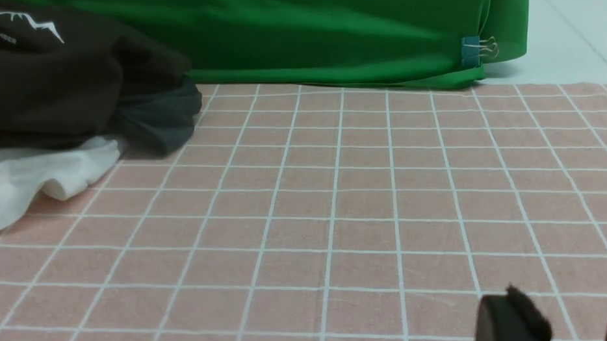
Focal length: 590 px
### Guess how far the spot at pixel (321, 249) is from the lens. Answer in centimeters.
roughly 41.0 centimeters

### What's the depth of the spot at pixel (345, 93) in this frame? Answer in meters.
roughly 0.648 meters

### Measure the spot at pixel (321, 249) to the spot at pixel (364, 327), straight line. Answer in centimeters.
roughly 8.1 centimeters

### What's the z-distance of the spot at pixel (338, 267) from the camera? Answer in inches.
roughly 15.4 inches

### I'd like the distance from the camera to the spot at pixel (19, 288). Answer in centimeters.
roughly 39.2 centimeters

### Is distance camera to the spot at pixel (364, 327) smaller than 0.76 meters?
yes

